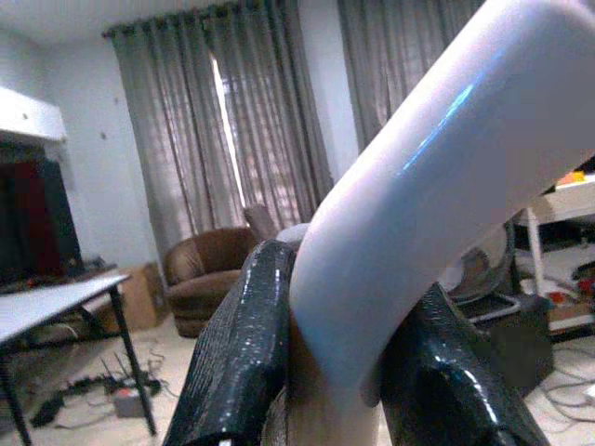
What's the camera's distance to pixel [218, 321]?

The camera is 6.6 centimeters from pixel [218, 321].

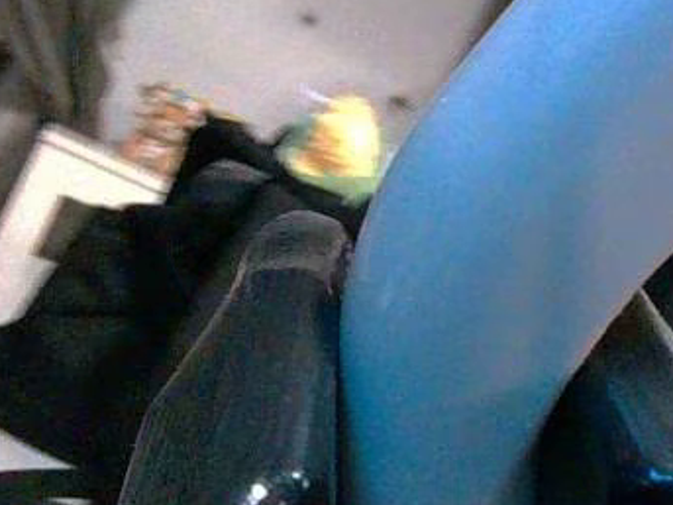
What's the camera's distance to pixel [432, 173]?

The camera is 6.2 centimeters from pixel [432, 173].

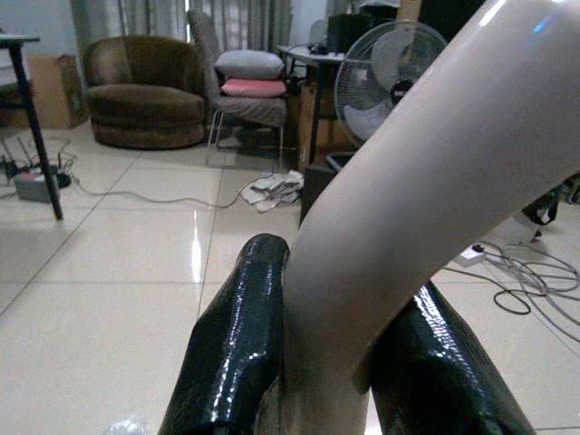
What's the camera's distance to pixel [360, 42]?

The camera is 116.2 centimeters from pixel [360, 42].

